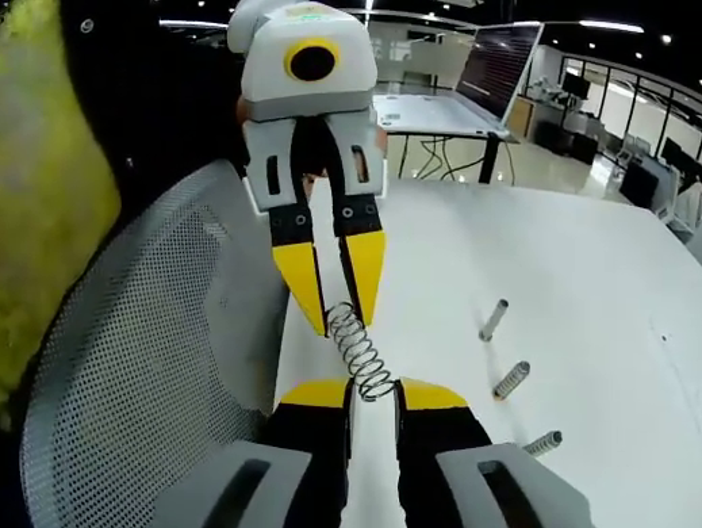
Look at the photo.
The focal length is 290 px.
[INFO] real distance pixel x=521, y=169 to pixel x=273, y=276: 341.8 cm
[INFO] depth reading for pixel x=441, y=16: 381.0 cm
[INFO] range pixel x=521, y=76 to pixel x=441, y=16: 580.4 cm
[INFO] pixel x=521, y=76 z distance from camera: 36.1 cm
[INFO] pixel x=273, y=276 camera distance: 35.0 cm
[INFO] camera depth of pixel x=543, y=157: 332.4 cm
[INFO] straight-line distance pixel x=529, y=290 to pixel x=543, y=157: 423.8 cm
